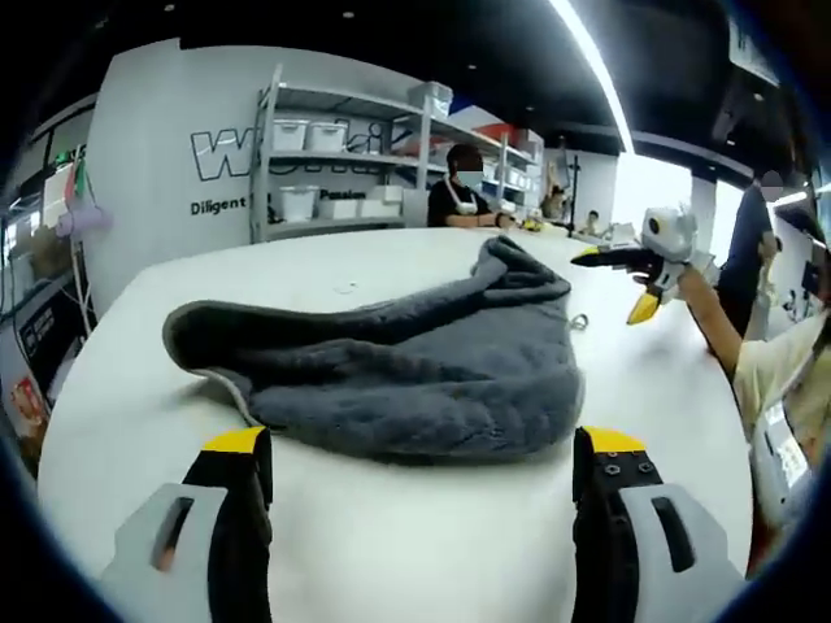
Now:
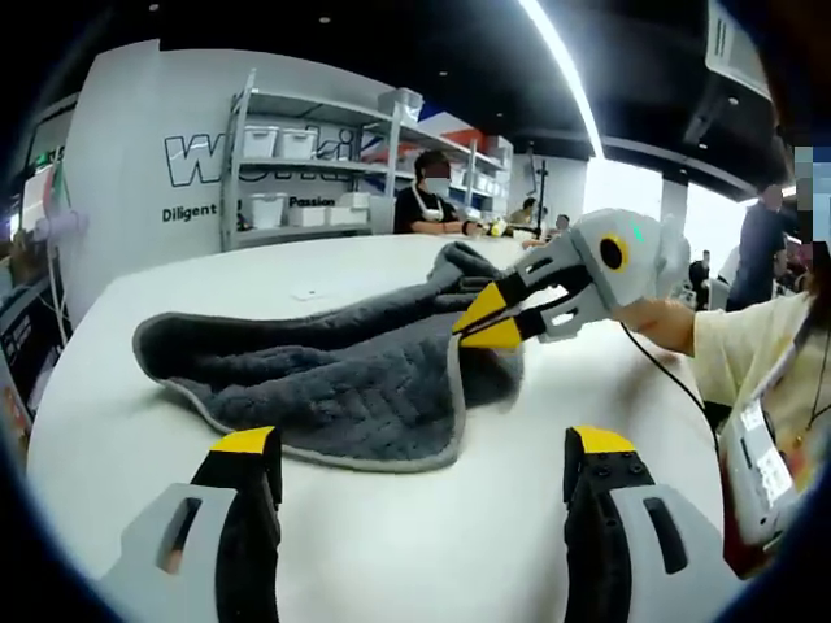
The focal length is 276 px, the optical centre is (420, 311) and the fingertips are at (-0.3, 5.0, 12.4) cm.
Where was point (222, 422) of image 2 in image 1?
[260, 417]
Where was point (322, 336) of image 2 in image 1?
[373, 331]
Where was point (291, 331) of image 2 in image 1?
[340, 324]
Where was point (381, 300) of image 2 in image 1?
[433, 295]
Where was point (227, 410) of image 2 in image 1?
[270, 405]
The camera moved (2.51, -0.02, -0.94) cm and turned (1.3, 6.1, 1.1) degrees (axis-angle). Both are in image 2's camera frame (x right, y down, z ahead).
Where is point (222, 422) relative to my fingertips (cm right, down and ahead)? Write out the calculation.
Match in image 1: (260, 417)
Lens distortion: too large to triangulate
Depth by eye ≈ 14.4 cm
Right of the camera ≈ -13.8 cm
Down from the camera ≈ 7.8 cm
Offset = (right, down, depth) - fingertips = (-13.8, 7.8, 14.4) - (-0.3, 5.0, 12.4) = (-13.5, 2.8, 2.0) cm
Between the fingers? no
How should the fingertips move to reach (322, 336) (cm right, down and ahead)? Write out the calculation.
Match in image 1: (373, 331)
Lens distortion: too large to triangulate
Depth by eye ≈ 24.8 cm
Right of the camera ≈ -9.2 cm
Down from the camera ≈ 2.4 cm
Offset = (right, down, depth) - fingertips = (-9.2, 2.4, 24.8) - (-0.3, 5.0, 12.4) = (-8.9, -2.6, 12.4) cm
Between the fingers? no
